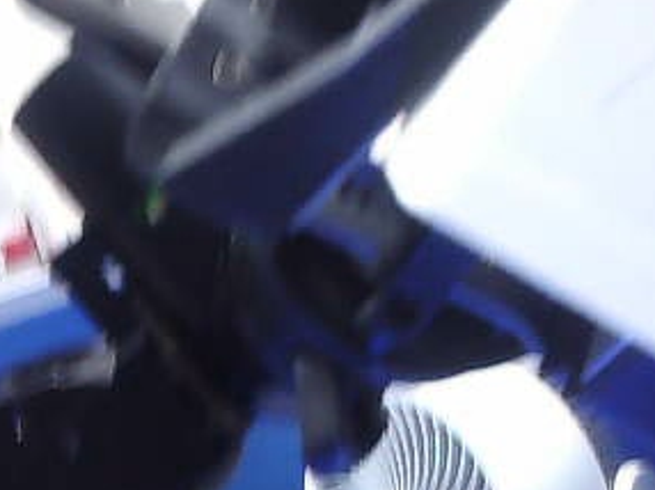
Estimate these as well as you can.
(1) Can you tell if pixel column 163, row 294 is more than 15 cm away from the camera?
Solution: yes
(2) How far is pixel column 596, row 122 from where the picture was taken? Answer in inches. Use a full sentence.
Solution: In camera coordinates, pixel column 596, row 122 has a depth of 4.2 in.
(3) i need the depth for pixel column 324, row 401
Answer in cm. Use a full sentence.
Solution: The range from the camera to pixel column 324, row 401 is 21.9 cm.
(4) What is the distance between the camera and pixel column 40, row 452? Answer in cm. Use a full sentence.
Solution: The estimated depth of pixel column 40, row 452 from the camera is 27.0 cm.
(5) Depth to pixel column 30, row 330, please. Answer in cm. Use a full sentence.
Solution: The distance from the camera to pixel column 30, row 330 is 77.2 cm.
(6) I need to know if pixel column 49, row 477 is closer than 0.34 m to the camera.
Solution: yes
